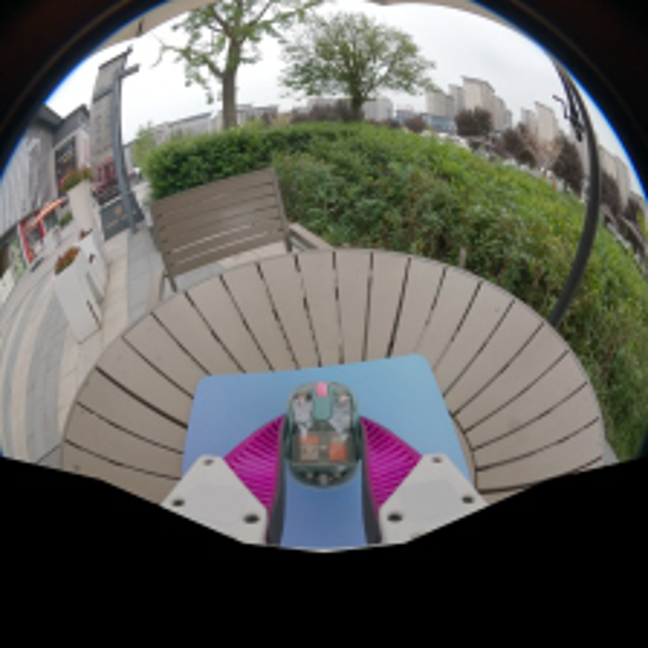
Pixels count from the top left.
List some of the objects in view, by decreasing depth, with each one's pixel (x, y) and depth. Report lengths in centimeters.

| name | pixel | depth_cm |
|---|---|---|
| brown slatted chair | [198, 227] | 75.1 |
| blue mouse pad | [400, 394] | 24.3 |

